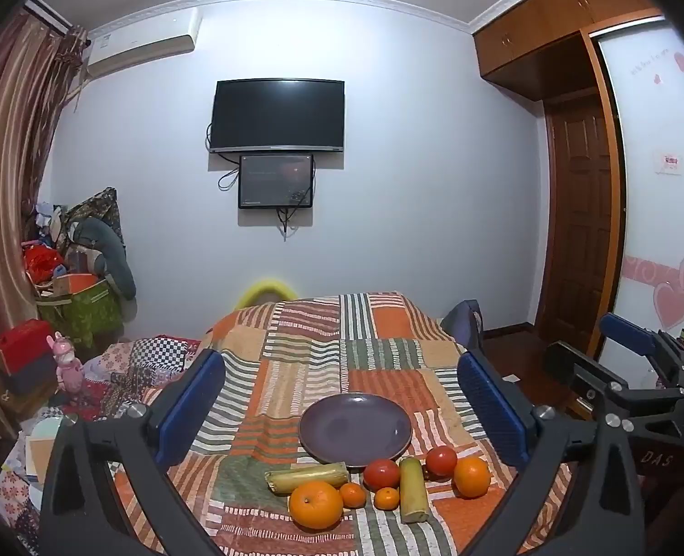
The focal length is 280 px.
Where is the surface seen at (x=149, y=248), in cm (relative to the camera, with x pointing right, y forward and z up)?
(-112.3, 135.1, 16.4)

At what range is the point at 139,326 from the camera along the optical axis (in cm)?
143.4

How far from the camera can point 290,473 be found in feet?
0.99

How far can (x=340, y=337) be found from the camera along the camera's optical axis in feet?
2.51

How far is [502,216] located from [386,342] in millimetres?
1597

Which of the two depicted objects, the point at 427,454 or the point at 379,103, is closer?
the point at 427,454

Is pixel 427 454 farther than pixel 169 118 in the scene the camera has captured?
No

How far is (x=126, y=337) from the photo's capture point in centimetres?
142.6

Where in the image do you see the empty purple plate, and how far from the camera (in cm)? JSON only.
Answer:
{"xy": [356, 428], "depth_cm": 44.2}

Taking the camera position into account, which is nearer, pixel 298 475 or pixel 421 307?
pixel 298 475

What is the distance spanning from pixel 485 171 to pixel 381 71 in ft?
3.18

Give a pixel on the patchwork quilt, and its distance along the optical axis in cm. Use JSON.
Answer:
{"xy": [323, 342], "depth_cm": 74.0}

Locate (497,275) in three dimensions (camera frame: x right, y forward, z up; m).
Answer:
(1.171, 1.878, 0.013)

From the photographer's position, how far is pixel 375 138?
1.48 metres

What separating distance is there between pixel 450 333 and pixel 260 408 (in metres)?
1.40

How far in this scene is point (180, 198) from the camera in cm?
133.3

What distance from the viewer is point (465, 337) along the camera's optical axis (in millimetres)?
1555

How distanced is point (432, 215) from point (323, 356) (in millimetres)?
1288

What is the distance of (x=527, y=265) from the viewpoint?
1928 mm
